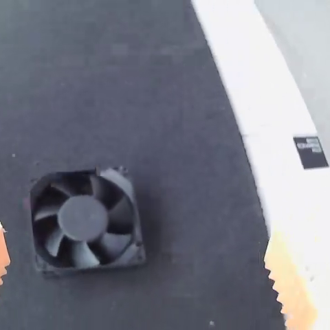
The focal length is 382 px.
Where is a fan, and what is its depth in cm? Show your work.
Location: (86, 220)
Endpoints: (32, 225), (137, 215)
Apparent size = √((137 - 32)² + (225 - 215)²) = 105 px
Real size ≈ 9.1 cm
Distance from the camera = focal length · real size / apparent size = 382 · 9.1 / 105 = 33.1 cm
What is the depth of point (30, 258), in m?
0.324
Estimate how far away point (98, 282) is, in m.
0.323
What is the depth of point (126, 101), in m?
0.416
